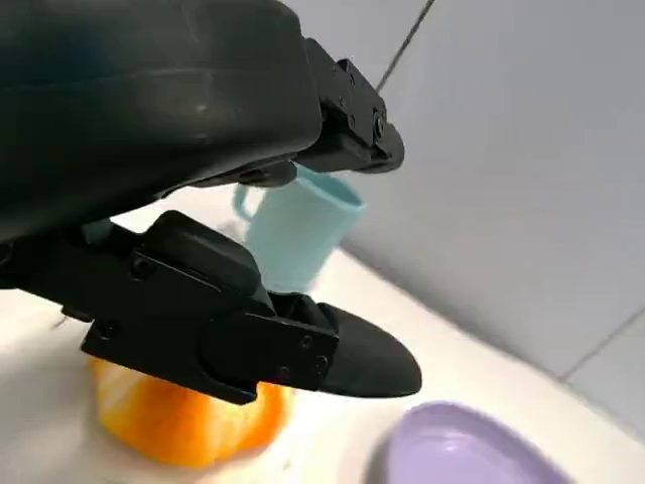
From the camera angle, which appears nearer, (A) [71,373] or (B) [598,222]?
(A) [71,373]

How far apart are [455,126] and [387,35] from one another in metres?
0.12

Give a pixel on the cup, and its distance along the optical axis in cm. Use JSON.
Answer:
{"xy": [297, 227], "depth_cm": 28.5}

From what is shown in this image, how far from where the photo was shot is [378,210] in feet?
1.53

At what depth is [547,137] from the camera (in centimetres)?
39.1

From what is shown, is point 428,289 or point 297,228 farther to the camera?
point 428,289

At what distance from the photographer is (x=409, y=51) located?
0.40 m

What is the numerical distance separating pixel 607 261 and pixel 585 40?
22.7 cm

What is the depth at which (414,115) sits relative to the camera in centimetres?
41.4

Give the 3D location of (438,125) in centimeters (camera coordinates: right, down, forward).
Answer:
(11.5, -12.3, 41.2)

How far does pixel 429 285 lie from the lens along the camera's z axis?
486mm

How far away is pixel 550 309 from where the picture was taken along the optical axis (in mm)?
462

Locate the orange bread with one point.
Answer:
[186, 429]

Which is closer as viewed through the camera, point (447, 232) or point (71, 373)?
point (71, 373)

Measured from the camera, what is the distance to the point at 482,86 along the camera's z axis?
0.39 meters

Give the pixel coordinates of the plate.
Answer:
(454,448)

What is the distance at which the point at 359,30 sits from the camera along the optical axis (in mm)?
406

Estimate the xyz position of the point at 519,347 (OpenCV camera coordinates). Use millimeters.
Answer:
(238, 129, 490)

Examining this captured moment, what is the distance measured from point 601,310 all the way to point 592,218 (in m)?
0.11
